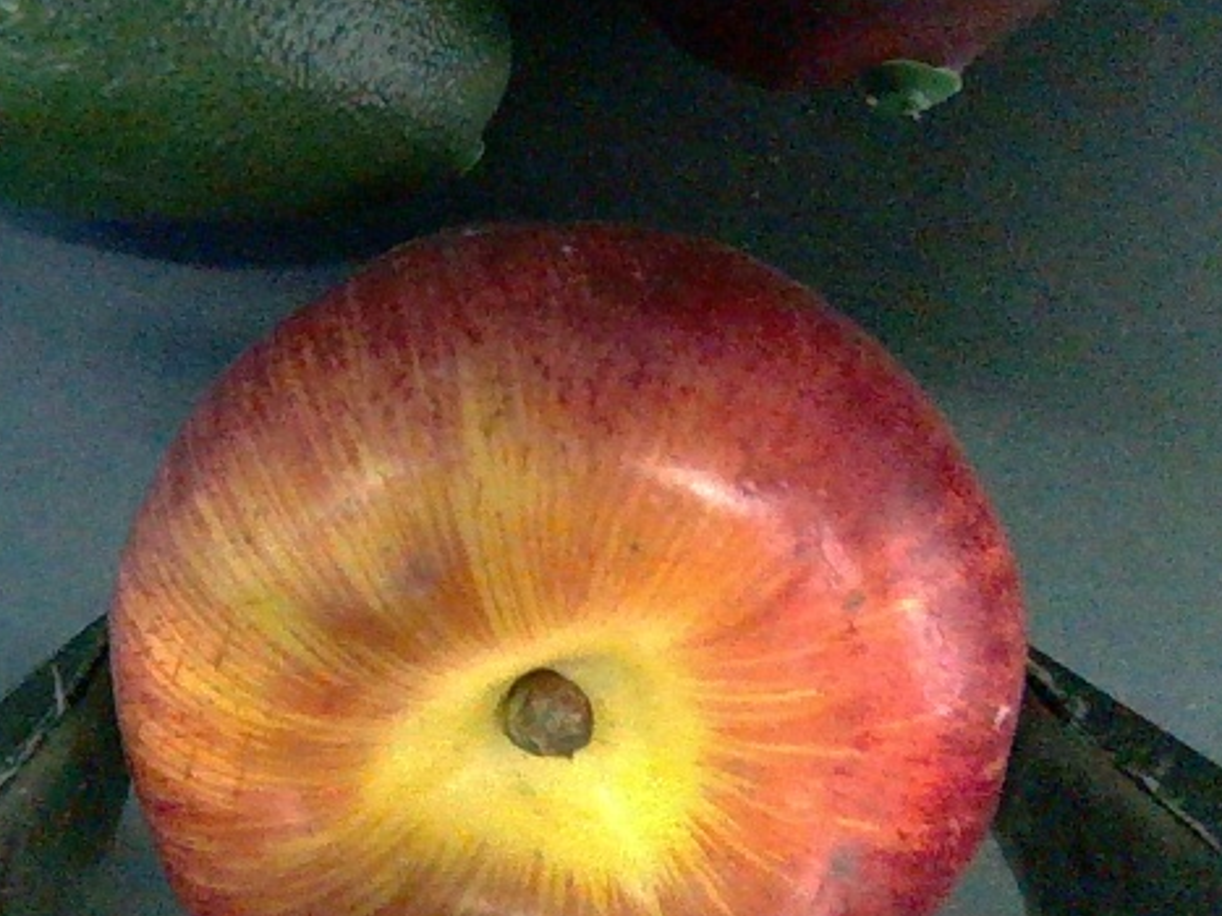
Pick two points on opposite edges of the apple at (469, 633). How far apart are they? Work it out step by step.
True size: about 6.8 cm
Edge pixels: (111, 633), (1021, 633)
Apparent size = 1021 - 111 = 910 px
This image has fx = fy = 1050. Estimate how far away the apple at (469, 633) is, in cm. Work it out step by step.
Depth = focal length * true size / apparent size = 1050 * 6.8 / 910 = 7.8 cm
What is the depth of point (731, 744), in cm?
7.4
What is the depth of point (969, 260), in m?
0.134
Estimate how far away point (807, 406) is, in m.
0.072
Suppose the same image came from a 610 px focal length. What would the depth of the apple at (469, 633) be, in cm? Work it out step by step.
Depth = focal length * true size / apparent size = 610 * 6.8 / 910 = 4.6 cm
